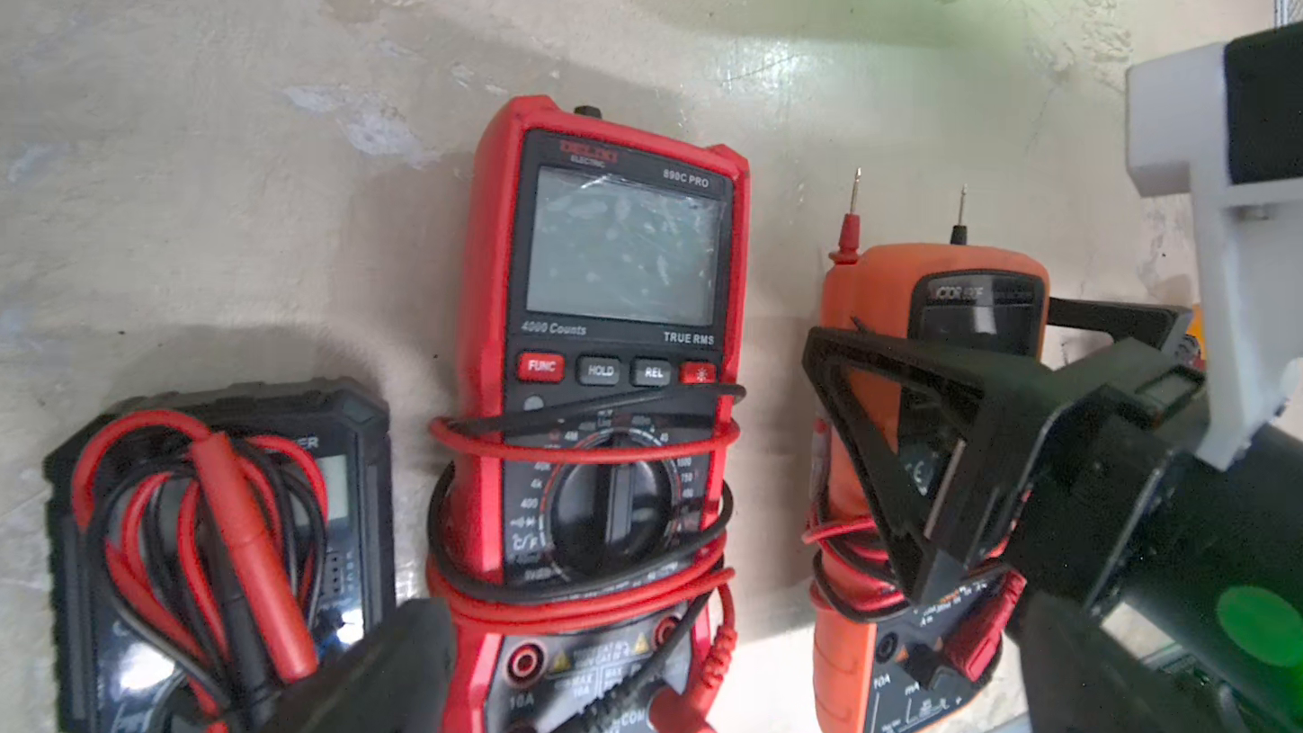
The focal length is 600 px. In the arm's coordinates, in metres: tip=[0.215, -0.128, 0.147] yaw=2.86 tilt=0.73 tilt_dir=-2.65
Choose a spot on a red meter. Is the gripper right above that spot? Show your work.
Red meter: pixel (603, 416)
Going straight down, the gripper lands at: (579, 491)
Error right in the picture ≈ 0.006 m
Error up in the picture ≈ 0.018 m
Picture right, in the arm's axes = (cos(yaw), sin(yaw)) = (cos(2.86), sin(2.86)) = (-0.961, 0.278)
Picture up, in the arm's axes = (-sin(yaw), cos(yaw)) = (-0.278, -0.961)
Move = error right · picture right + error up · picture up = 0.006 · (-0.961, 0.278) + 0.018 · (-0.278, -0.961) = (-0.011, -0.016) m
New position = tip + move = (0.215, -0.128) + (-0.011, -0.016) = (0.204, -0.144) m
Distance to move = √((-0.011)² + (-0.016)²) = 0.019 m
Lined up (within 0.02 m)? 0.019 < 0.02, so yes
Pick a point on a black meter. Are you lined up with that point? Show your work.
Black meter: pixel (335, 425)
Going straight down, the gripper lands at: (579, 491)
Error right in the picture ≈ -0.054 m
Error up in the picture ≈ 0.019 m
Picture right, in the arm's axes = (cos(yaw), sin(yaw)) = (cos(2.86), sin(2.86)) = (-0.961, 0.278)
Picture up, in the arm's axes = (-sin(yaw), cos(yaw)) = (-0.278, -0.961)
Move = error right · picture right + error up · picture up = -0.054 · (-0.961, 0.278) + 0.019 · (-0.278, -0.961) = (0.047, -0.033) m
New position = tip + move = (0.215, -0.128) + (0.047, -0.033) = (0.262, -0.161) m
Distance to move = √(0.047² + (-0.033)²) = 0.057 m
Lined up (within 0.02 m)? 0.057 ≥ 0.02, so no
